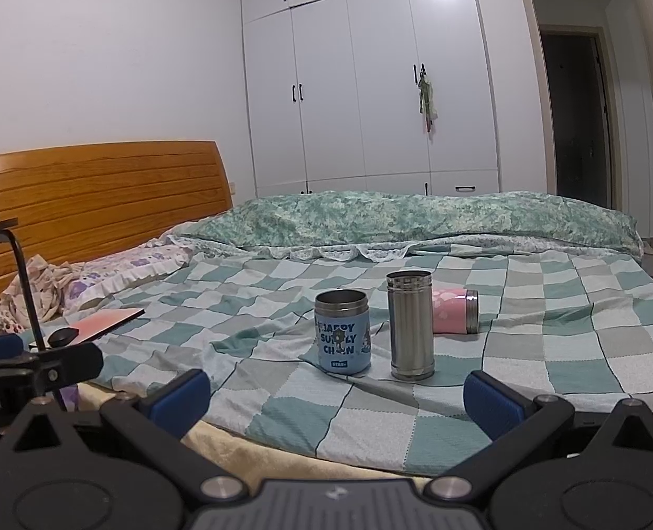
Prompt: Say whether the point at (488, 235) is located less than 1.6 ft from the camera that shot this. (Y/N)
Response: N

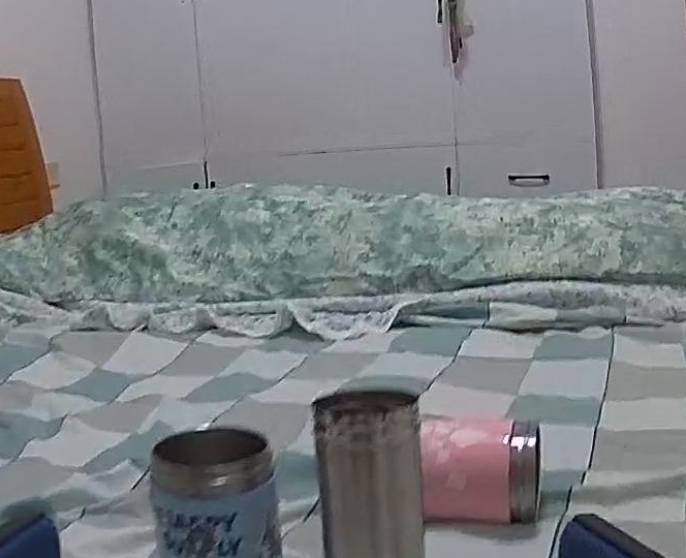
Prompt: Say whether the point at (469, 242) is located less than 2 ft from the camera that shot this. (Y/N)
Response: N

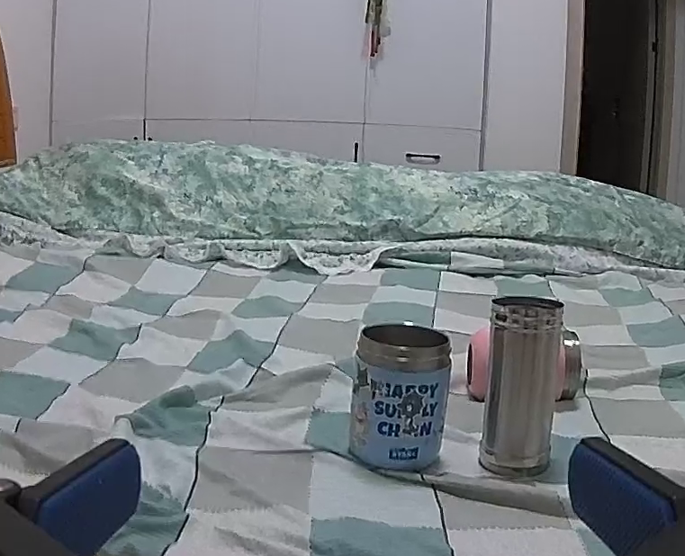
Prompt: Say whether the point at (669, 186) is located less than 26 ft from the camera that shot this. (Y/N)
Response: Y

